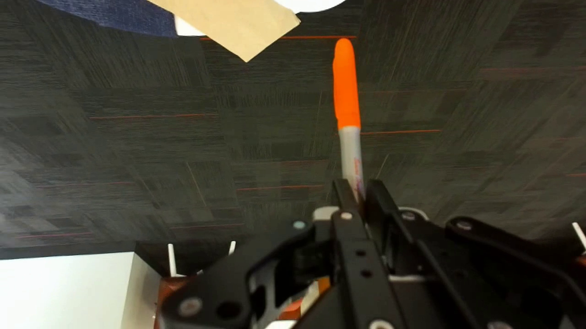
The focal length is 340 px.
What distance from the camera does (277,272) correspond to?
0.363 feet

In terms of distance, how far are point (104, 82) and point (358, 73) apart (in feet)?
3.61

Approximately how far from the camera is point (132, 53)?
1.32 m

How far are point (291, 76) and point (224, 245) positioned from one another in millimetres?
2152

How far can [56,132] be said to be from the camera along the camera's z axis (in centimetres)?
167.9

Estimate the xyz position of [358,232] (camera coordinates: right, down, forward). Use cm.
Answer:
(2.1, 2.3, 11.6)

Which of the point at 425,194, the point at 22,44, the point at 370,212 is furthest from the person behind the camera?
the point at 425,194

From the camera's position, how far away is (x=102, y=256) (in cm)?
297.0

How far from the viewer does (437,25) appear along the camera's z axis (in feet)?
4.32

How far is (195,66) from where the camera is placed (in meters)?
1.40

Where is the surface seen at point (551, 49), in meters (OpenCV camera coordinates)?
(1.112, -0.507, 1.461)

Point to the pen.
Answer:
(347,86)

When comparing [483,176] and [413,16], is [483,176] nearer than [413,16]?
No

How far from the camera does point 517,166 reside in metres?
2.31

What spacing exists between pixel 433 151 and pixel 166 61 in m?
1.59

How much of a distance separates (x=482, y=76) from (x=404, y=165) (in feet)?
2.57

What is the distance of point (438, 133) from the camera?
6.337 feet

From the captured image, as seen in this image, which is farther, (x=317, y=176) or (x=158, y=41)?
(x=317, y=176)
